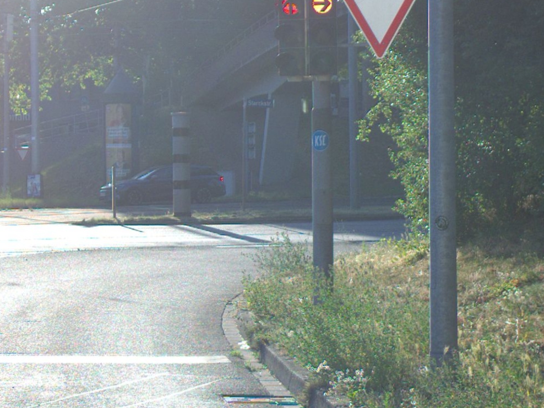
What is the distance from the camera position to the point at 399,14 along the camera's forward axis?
17.9 m

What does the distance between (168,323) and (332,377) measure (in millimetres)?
5817

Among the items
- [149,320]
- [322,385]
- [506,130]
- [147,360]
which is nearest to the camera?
[322,385]

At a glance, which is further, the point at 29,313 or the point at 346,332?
the point at 29,313

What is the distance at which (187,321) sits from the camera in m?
18.8

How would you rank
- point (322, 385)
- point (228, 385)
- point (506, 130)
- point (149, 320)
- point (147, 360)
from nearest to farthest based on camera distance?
point (322, 385) → point (228, 385) → point (147, 360) → point (149, 320) → point (506, 130)

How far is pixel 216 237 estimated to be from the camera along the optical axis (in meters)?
36.3

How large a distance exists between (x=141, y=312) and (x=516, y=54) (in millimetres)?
4730

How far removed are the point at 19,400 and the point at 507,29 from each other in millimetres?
9391

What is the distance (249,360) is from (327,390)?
2.91 metres

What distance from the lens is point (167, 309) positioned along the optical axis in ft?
66.4

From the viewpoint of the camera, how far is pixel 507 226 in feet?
71.8

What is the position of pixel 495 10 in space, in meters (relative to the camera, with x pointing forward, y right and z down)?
(19.78, 2.32, -2.00)

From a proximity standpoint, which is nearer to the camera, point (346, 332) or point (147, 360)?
point (346, 332)

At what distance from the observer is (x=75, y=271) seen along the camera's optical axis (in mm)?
26099

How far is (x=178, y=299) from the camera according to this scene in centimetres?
2131

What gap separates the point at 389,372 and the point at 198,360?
11.2 feet

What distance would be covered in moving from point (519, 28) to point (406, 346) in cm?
827

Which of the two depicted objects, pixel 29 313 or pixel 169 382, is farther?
pixel 29 313

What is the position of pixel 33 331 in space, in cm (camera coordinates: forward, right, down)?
(1722, -218, 117)

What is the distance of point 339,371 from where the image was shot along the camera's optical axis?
11.5 m

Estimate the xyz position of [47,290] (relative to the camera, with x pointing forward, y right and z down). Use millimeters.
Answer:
(22727, -2712, 1042)

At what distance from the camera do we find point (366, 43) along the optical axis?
2074 cm
